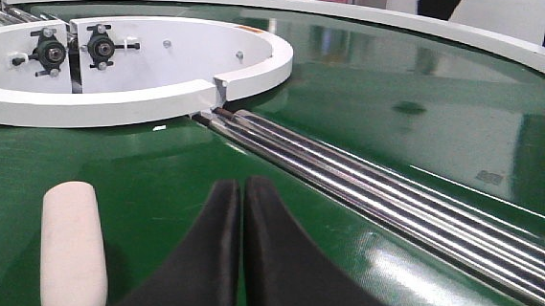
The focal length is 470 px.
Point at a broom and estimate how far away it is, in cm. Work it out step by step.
Position in the image: (73, 253)
Edge pixels: (40, 260), (104, 260)
Apparent size = 104 - 40 = 64 px
True size ≈ 4.0 cm
Distance = focal length · true size / apparent size = 470 · 4.0 / 64 = 29.4 cm
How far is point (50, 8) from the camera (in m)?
1.429
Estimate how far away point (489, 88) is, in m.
0.823
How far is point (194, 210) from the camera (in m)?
0.443
